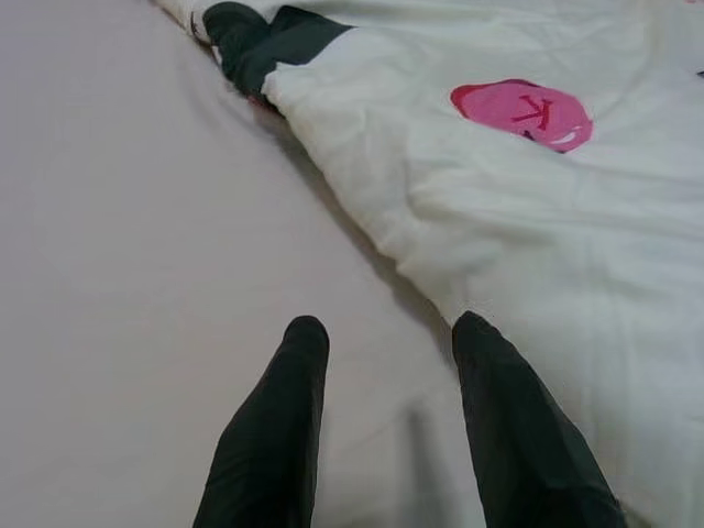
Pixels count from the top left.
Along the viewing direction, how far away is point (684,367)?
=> 125 mm.
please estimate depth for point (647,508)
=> 123 mm.
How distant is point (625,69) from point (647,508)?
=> 246 mm.
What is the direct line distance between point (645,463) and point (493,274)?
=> 71 mm.
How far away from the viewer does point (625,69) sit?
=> 267 mm.
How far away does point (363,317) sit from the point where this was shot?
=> 204 mm.
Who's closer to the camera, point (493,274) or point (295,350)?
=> Point (295,350).
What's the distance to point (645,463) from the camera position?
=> 123 mm.
